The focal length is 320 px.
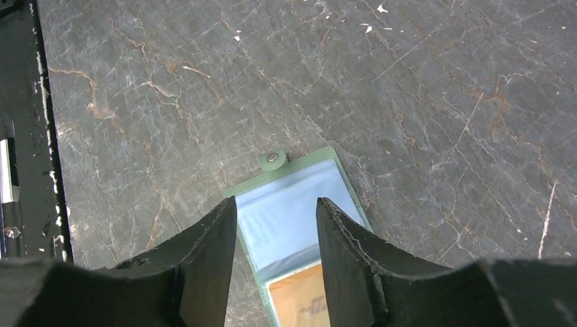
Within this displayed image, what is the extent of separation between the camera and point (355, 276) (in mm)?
71

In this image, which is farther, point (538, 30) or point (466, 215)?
point (538, 30)

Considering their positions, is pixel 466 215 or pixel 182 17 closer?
pixel 466 215

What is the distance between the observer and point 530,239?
0.799ft

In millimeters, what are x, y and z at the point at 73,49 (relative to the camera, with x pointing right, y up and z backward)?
(-237, 125, -339)

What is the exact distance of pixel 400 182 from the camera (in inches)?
10.43

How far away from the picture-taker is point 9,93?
1.094 ft

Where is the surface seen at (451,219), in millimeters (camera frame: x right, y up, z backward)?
(130, -45, -254)

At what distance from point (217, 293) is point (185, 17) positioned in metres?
0.318

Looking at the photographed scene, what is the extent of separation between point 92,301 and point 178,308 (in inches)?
0.98

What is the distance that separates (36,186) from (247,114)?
0.730 feet

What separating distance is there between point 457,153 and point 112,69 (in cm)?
34.4

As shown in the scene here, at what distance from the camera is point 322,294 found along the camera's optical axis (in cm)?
24.0

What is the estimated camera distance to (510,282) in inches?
1.29

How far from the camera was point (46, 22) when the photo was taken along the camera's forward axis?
1.160ft

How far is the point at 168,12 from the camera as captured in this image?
336 millimetres

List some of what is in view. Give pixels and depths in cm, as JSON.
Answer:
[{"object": "sage-green folding card holder", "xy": [278, 229], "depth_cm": 25.7}]

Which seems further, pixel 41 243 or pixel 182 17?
pixel 182 17
